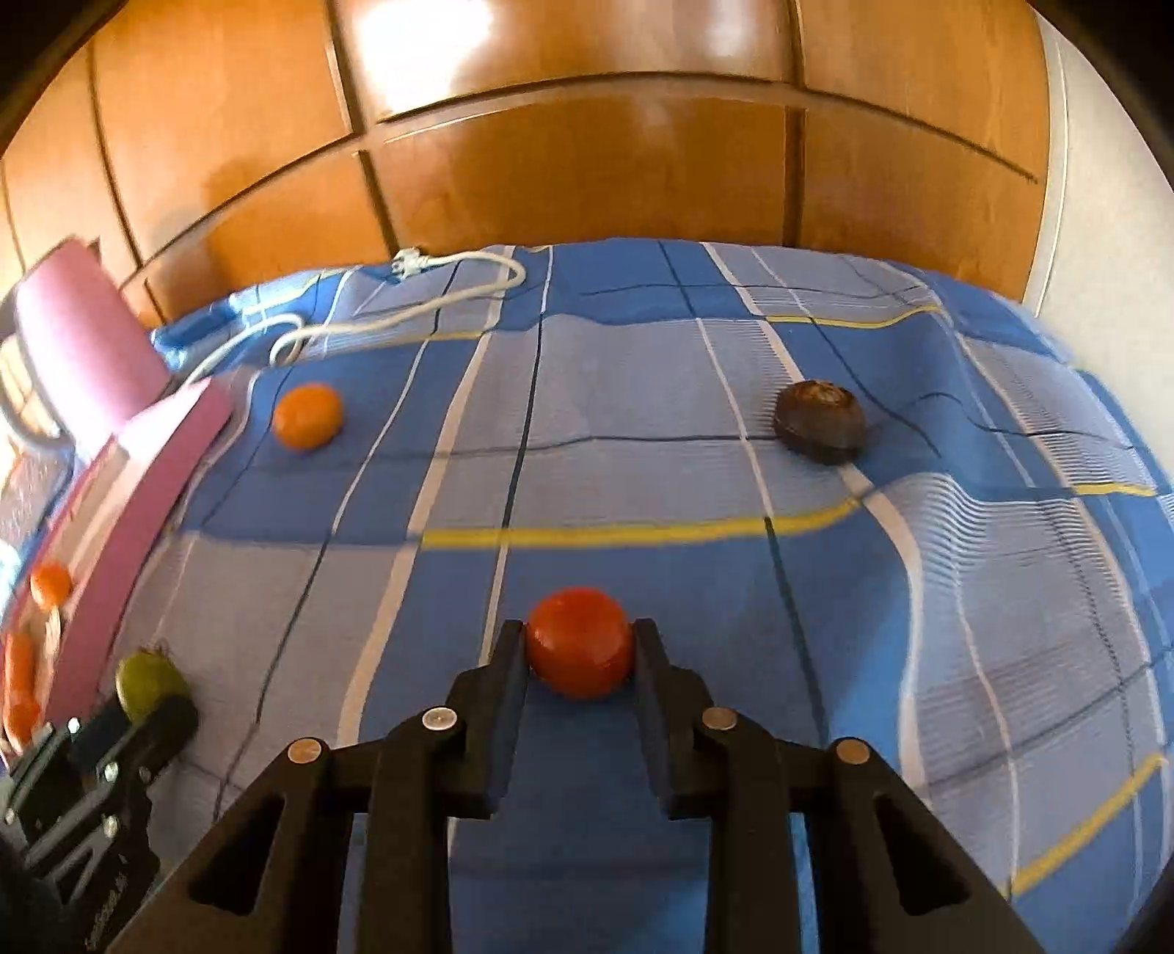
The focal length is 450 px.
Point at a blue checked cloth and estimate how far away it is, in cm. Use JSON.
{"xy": [661, 470], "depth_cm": 17.1}
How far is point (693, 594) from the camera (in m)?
0.135
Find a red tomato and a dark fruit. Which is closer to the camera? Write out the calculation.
Red tomato: at (580, 641), depth ≈ 10.7 cm
Dark fruit: at (820, 420), depth ≈ 15.7 cm
Comparison: 10.7 < 15.7
Closer: red tomato
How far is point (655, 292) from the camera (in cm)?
27.1
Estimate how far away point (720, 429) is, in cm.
18.4
